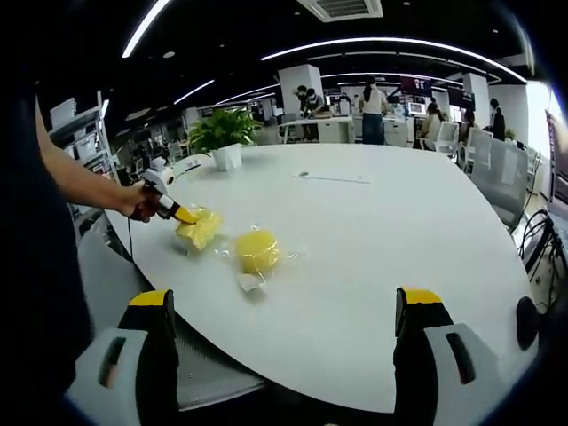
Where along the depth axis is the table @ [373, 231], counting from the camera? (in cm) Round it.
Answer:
around 36 centimetres
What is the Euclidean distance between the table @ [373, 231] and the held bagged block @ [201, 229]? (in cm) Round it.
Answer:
around 36 centimetres
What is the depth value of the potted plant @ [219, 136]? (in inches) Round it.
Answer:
around 30 inches
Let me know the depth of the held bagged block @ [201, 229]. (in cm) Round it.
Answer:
around 37 centimetres
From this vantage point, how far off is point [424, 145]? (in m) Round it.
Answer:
around 2.01 metres
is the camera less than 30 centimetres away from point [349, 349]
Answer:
yes
